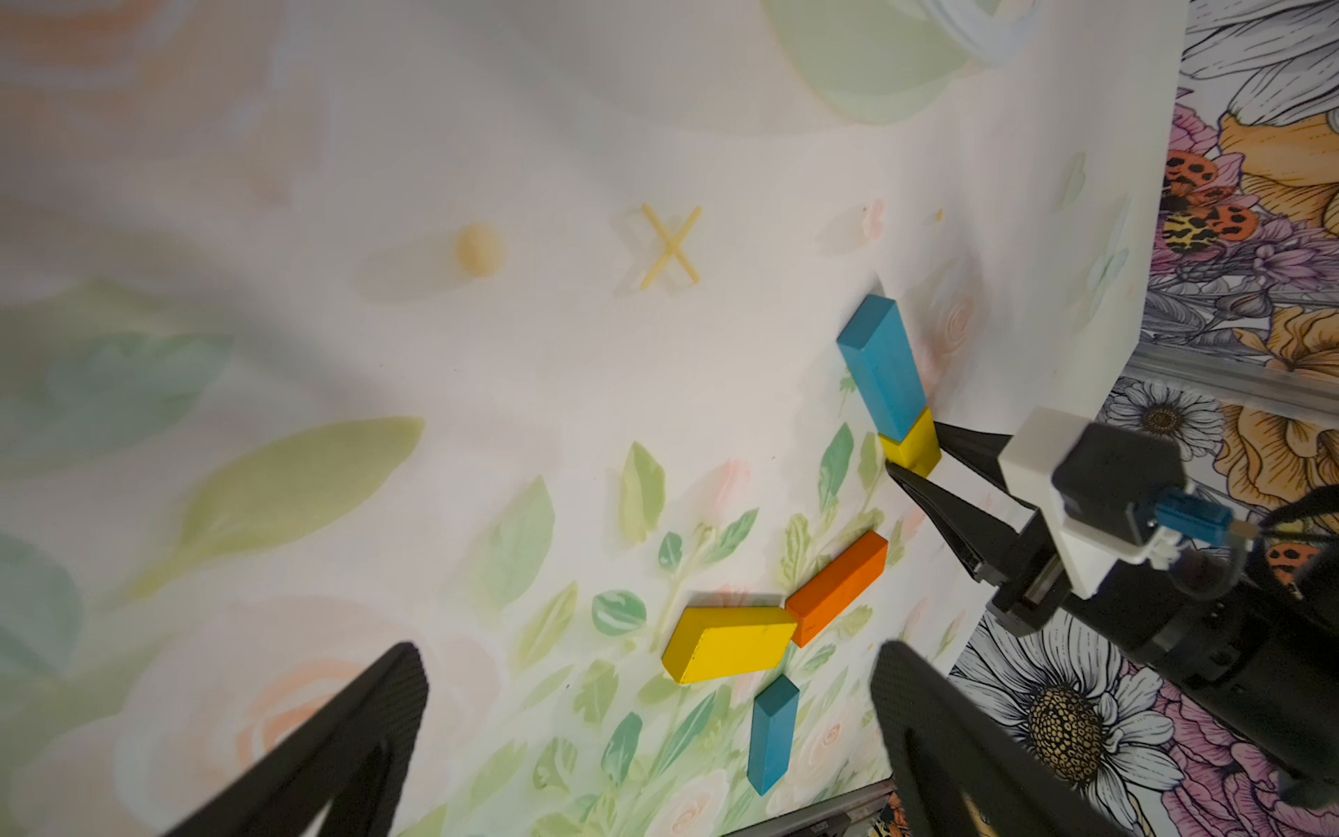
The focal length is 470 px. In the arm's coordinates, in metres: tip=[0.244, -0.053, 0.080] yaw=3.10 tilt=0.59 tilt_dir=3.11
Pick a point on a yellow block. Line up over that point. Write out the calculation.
Yellow block: at (727, 640)
Going straight down, the gripper lands at: (529, 483)
Error right in the image ~ 0.082 m
Error up in the image ~ -0.114 m
Image right, in the arm's axes = (cos(yaw), sin(yaw)) = (cos(3.10), sin(3.10)) = (-0.999, 0.042)
Image up, in the arm's axes = (-sin(yaw), cos(yaw)) = (-0.042, -0.999)
Move = error right * image right + error up * image up = 0.082 * (-0.999, 0.042) + (-0.114) * (-0.042, -0.999) = (-0.077, 0.117) m
New position = tip + move = (0.244, -0.053) + (-0.077, 0.117) = (0.167, 0.064) m
Length of the move = sqrt((-0.077)**2 + 0.117**2) = 0.140 m
Lined up already (within 0.02 m)? 0.140 >= 0.02, so no
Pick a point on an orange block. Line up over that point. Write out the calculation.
Orange block: at (834, 588)
Going straight down, the gripper lands at: (529, 483)
Error right in the image ~ 0.172 m
Error up in the image ~ -0.135 m
Image right, in the arm's axes = (cos(yaw), sin(yaw)) = (cos(3.10), sin(3.10)) = (-0.999, 0.042)
Image up, in the arm's axes = (-sin(yaw), cos(yaw)) = (-0.042, -0.999)
Move = error right * image right + error up * image up = 0.172 * (-0.999, 0.042) + (-0.135) * (-0.042, -0.999) = (-0.166, 0.142) m
New position = tip + move = (0.244, -0.053) + (-0.166, 0.142) = (0.078, 0.089) m
Length of the move = sqrt((-0.166)**2 + 0.142**2) = 0.218 m
Lined up already (within 0.02 m)? 0.218 >= 0.02, so no
